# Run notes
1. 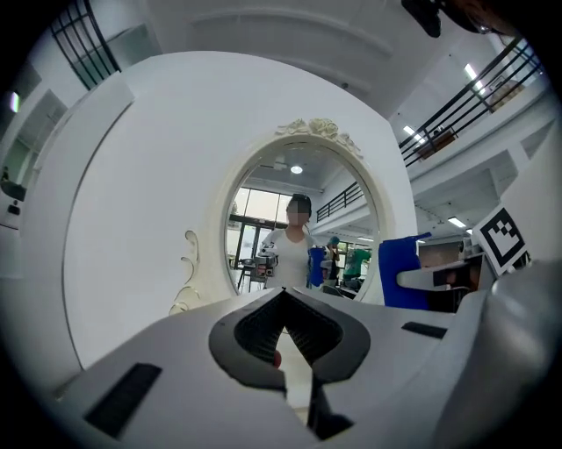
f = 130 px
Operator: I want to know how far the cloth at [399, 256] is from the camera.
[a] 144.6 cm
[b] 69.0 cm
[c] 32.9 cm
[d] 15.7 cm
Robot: d
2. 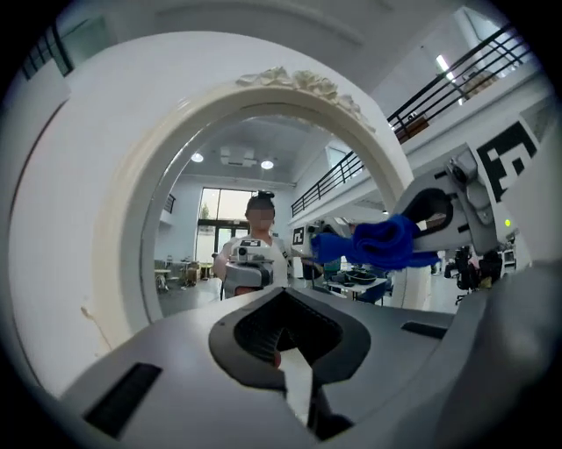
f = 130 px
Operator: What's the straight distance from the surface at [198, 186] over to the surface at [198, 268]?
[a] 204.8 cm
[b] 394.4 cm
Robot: b
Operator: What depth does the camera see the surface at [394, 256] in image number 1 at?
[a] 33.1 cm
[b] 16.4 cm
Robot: b
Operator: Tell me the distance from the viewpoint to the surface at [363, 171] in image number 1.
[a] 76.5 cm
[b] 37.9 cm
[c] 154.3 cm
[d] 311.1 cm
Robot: b
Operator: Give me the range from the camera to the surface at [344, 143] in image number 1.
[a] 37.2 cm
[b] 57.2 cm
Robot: a
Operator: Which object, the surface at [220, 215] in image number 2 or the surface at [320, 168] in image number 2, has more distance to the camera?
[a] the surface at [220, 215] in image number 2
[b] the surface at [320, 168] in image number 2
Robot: a
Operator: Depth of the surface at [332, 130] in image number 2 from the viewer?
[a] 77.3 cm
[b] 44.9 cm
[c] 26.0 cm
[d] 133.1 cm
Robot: c
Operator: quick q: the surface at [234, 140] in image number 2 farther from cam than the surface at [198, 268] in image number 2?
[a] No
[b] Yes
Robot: a
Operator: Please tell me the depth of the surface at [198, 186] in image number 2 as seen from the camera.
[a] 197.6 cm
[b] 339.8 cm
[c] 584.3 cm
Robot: c
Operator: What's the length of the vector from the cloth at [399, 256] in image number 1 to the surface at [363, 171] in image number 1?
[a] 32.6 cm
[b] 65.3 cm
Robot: a
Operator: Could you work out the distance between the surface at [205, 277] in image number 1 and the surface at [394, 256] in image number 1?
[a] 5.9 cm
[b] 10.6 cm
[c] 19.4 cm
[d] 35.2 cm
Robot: d
